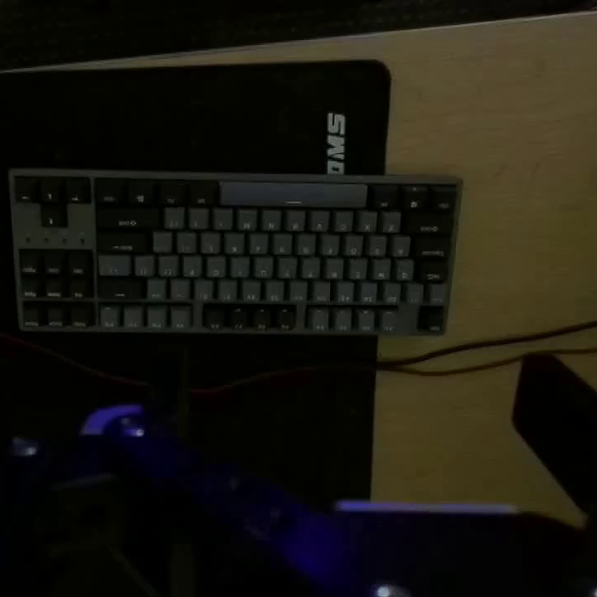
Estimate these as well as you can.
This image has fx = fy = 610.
- Does the keyboard stretch wider than 19cm? True or false?
- False
- Tell me how far into the scene the keyboard sits, measured from the camera. Roughly is fine.
- 49cm
- How long would the keyboard be if I held it up to a ruler? Roughly is fine.
- 36cm
